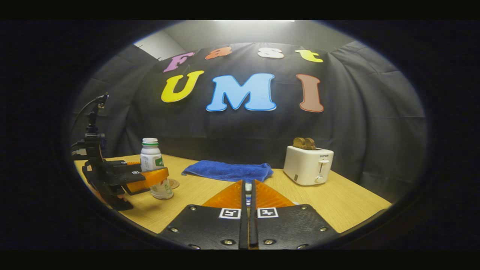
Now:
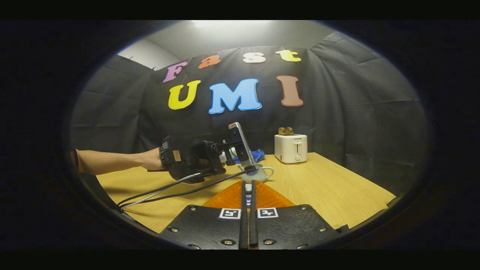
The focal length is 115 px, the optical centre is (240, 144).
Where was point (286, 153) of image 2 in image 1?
[305, 173]
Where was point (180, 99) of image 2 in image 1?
[175, 90]
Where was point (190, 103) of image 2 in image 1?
[185, 96]
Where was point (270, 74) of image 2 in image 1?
[288, 71]
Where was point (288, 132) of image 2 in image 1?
[308, 145]
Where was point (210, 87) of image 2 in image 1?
[214, 79]
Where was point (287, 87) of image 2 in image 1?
[307, 89]
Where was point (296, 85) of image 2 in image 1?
[317, 87]
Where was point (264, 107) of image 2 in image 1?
[278, 109]
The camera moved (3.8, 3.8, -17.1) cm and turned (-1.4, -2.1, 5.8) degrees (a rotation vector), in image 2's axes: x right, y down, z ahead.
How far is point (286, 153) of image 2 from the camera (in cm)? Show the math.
Match in image 1: (305, 173)
Lens distortion: too large to triangulate
Depth by eye ≈ 50.0 cm
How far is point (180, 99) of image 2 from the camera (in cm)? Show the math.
Match in image 1: (175, 90)
Lens distortion: too large to triangulate
Depth by eye ≈ 76.1 cm
